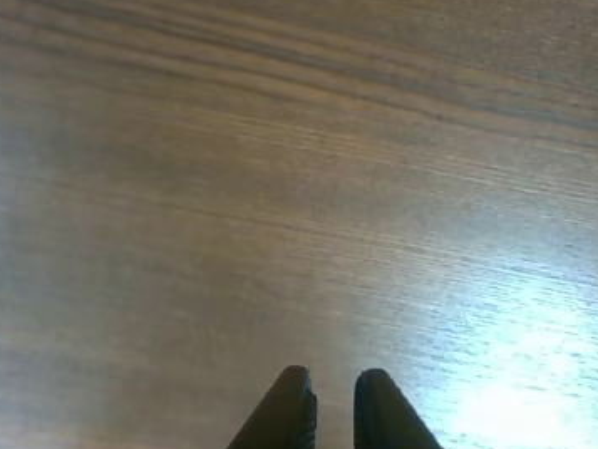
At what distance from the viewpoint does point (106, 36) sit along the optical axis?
0.27 meters

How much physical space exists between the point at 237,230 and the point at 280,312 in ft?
0.18

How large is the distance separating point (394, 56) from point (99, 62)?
0.485 ft

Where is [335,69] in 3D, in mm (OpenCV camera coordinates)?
(19, -77, 267)

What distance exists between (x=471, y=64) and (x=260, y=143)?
0.11 metres

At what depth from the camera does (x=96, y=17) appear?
0.27 metres

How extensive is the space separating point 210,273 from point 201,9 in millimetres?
141

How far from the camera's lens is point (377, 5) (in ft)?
0.84

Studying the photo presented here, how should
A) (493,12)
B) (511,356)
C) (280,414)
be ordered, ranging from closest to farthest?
1. (280,414)
2. (493,12)
3. (511,356)

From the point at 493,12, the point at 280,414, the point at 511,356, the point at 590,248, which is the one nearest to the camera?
the point at 280,414

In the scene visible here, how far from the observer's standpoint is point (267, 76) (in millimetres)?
271

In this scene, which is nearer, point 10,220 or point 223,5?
point 223,5

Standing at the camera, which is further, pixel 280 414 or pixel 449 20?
pixel 449 20

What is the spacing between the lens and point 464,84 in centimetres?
26.5

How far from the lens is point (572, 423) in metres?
0.33

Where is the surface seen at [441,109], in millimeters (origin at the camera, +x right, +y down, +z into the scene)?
(73, -58, 270)

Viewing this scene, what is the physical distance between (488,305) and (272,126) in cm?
15.7

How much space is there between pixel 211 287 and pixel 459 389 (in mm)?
159

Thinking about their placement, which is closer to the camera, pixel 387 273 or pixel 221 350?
pixel 387 273

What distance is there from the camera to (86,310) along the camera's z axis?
12.78 inches

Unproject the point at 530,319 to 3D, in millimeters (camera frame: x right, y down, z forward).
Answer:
(133, 54, 306)

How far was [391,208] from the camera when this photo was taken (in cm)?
29.0

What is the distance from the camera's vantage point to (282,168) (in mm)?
287
